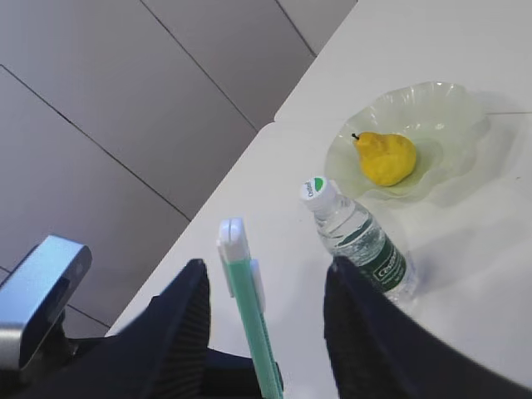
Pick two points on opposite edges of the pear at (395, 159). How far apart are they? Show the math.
Physical size ≈ 7.6 cm
Edge pixels: (359, 159), (416, 159)
Apparent size = 416 - 359 = 57 px
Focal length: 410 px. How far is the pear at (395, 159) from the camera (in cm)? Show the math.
Distance from the camera = focal length · physical size / apparent size = 410 · 7.6 / 57 = 54.7 cm
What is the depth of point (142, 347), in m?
0.074
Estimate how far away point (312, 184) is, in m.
0.392
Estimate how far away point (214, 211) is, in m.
0.871
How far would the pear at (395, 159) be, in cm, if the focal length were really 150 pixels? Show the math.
Distance from the camera = focal length · physical size / apparent size = 150 · 7.6 / 57 = 20.0 cm
